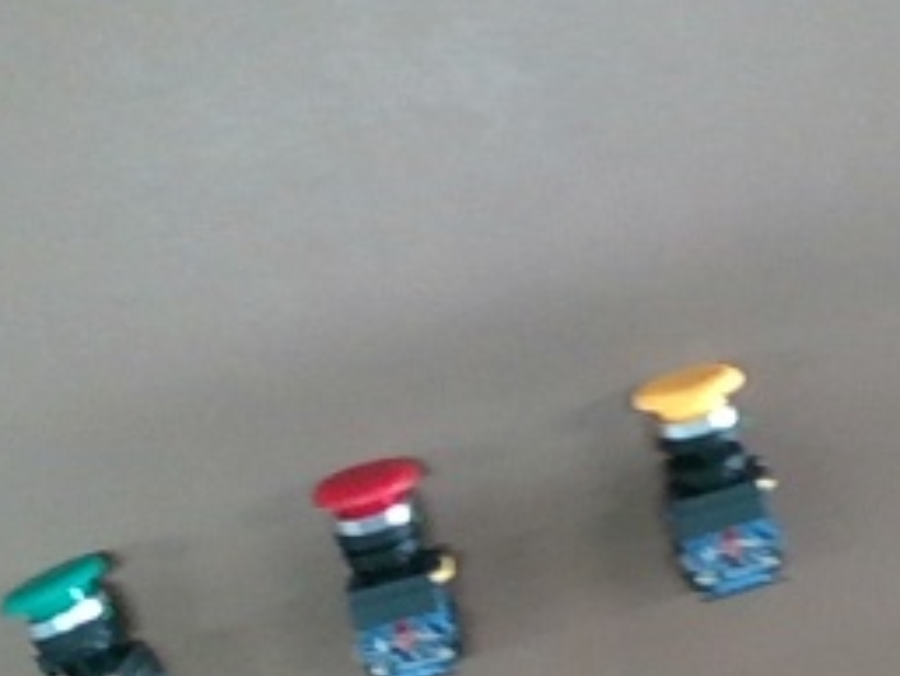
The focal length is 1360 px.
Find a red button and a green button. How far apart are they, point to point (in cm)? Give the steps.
Red button: pixel (369, 488), depth ≈ 47.8 cm
Green button: pixel (71, 583), depth ≈ 47.6 cm
Difference across the image ≈ 11.0 cm
Depth difference = 47.8 - 47.6 = 0.2 cm
Distance = √(difference across the image² + depth difference²) = √(11.0² + 0.2²) = 11.0 cm
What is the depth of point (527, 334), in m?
0.495
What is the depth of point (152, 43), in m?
0.466
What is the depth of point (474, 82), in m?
0.477
